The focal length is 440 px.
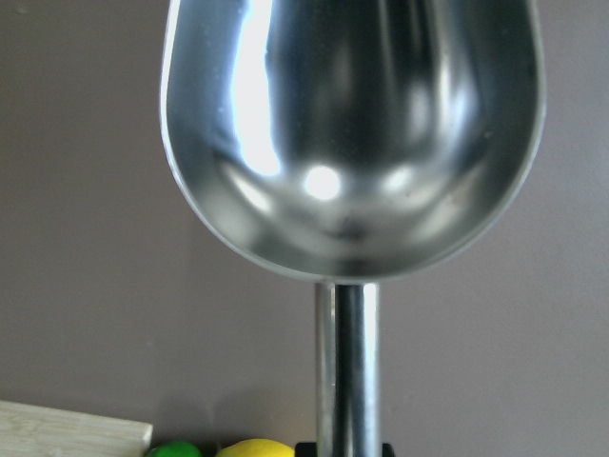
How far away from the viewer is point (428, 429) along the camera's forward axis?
355 millimetres

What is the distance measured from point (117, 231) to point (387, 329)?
20.7 cm

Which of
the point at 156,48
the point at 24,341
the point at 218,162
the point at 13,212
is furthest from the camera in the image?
the point at 24,341

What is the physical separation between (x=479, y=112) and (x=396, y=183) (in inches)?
1.45

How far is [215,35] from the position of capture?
0.13 metres

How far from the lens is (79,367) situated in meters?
0.33

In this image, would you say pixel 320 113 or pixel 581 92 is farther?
pixel 581 92

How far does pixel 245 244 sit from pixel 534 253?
0.27 meters

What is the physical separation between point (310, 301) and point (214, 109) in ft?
0.69

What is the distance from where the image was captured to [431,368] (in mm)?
341

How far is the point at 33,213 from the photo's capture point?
0.980 feet

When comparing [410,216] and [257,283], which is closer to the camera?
[410,216]

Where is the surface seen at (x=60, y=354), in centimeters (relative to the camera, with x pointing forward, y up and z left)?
(32.6, -9.5, 18.2)

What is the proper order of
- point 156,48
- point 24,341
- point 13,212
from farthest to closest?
point 24,341 > point 13,212 > point 156,48

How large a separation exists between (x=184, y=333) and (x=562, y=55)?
0.32 meters

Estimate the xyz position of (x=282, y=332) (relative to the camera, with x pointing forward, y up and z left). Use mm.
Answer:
(329, -79, 18)

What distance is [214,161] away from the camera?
133 mm

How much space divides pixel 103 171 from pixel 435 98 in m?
0.23

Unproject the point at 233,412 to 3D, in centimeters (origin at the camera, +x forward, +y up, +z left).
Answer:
(34.4, -14.5, 5.6)

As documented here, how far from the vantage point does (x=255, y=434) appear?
13.73 inches

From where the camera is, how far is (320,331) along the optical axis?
0.12 metres

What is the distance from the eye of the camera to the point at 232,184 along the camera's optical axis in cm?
13.5

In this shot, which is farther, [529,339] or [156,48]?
[529,339]
